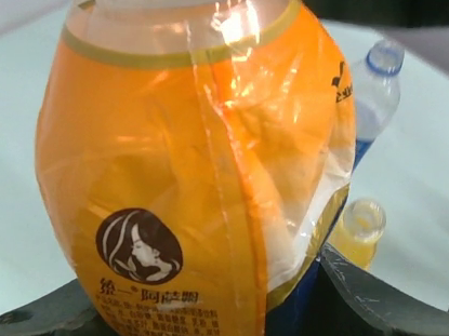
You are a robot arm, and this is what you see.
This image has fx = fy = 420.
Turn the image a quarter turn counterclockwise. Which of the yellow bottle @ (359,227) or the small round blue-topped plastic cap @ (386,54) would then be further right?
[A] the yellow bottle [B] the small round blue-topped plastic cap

A

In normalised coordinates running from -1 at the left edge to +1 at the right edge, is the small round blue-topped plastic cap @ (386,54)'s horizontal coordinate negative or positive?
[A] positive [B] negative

A

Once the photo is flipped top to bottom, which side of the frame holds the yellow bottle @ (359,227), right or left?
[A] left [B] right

B

